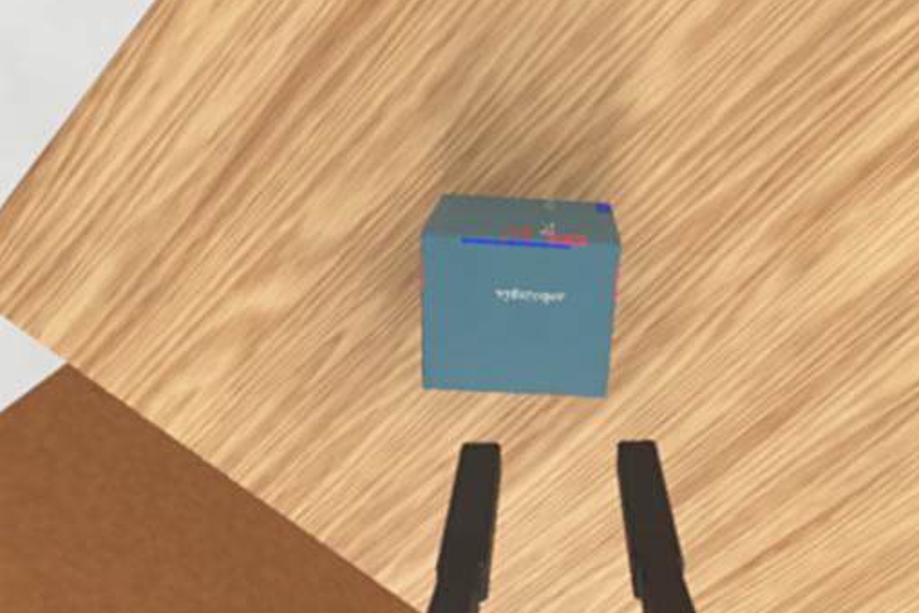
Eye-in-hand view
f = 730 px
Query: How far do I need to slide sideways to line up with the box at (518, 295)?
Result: left: 0.012 m
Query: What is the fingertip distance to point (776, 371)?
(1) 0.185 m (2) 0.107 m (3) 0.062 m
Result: 1
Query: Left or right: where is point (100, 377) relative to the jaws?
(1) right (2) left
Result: 2
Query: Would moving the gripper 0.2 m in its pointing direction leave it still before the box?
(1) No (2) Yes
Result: 1
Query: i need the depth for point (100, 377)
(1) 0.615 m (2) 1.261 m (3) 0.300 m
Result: 3
